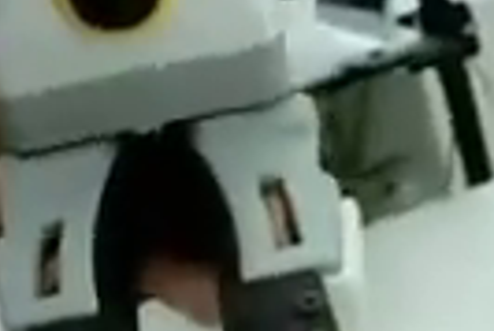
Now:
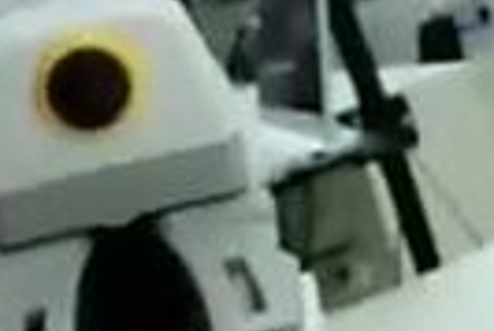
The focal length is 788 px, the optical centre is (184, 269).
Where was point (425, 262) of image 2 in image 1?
[477, 174]
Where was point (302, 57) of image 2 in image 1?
out of view
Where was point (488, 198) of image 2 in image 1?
out of view
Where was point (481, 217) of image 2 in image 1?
out of view
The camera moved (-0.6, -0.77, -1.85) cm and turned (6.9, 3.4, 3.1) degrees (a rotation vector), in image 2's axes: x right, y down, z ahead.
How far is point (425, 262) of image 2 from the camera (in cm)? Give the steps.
In image 1: (477, 174)
Lens distortion: too large to triangulate
Depth ≈ 89.3 cm
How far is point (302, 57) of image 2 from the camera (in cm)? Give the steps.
In image 1: out of view, so can't triangulate
Depth ≈ 74.2 cm
